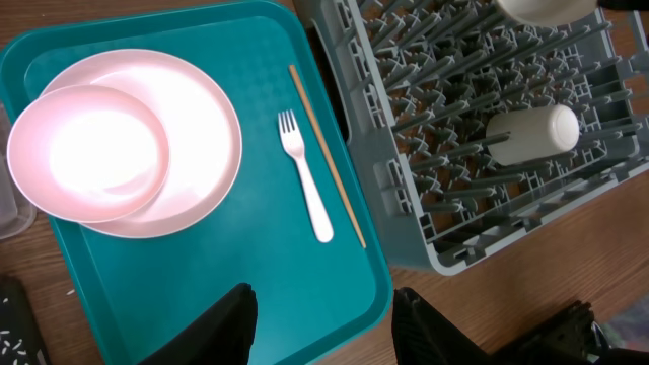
fingertip plane to the bowl at <88, 146> (cm) ... 22.3
the fork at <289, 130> offset left or right of the jaws (cm; use signs: + is left) ... 4.2
the chopstick relative offset (hand frame) (cm; positive means left and up and forward) ... [4.1, 2.3, 34.7]
